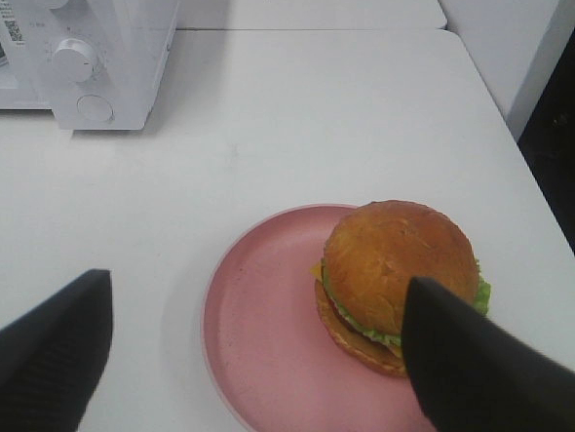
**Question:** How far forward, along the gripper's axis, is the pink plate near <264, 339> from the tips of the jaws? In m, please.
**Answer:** 0.197 m

